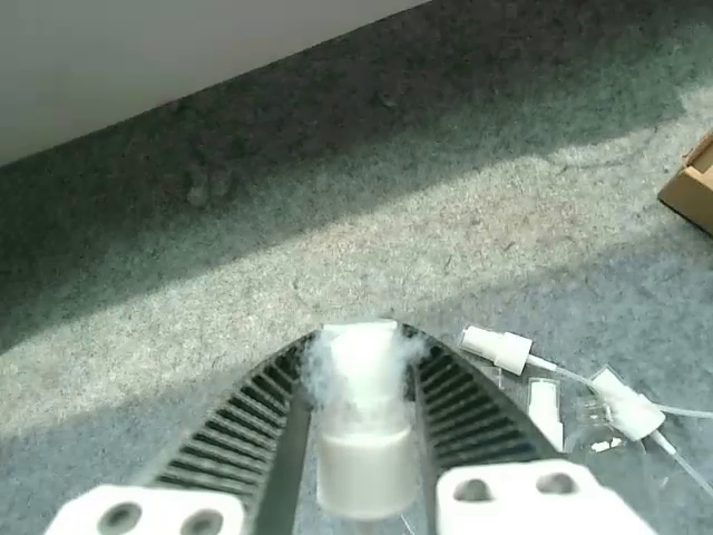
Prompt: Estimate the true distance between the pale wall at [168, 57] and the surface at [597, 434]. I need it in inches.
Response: 15.1

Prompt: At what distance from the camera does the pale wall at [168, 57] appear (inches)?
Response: 14.6

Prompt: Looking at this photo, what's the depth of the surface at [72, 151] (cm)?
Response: 40.8

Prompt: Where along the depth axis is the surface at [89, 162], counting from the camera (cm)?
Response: 40.2

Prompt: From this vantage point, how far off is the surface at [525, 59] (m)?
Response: 0.377

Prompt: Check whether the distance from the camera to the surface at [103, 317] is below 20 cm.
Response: no

